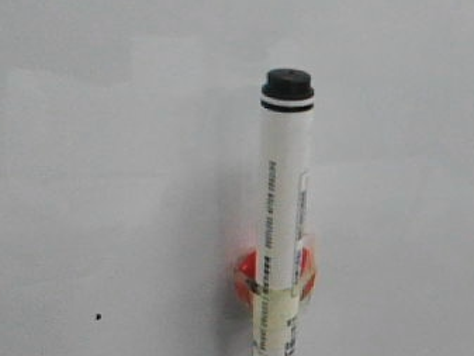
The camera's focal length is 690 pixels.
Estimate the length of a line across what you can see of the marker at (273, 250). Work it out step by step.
Real size ~ 1.4 cm
Opposite edges: (256, 250), (301, 252)
Size in pixels = sqrt((301 - 256)**2 + (252 - 250)**2) = 45 px
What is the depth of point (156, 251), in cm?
22.7
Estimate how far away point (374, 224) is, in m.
0.261
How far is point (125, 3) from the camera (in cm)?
18.8
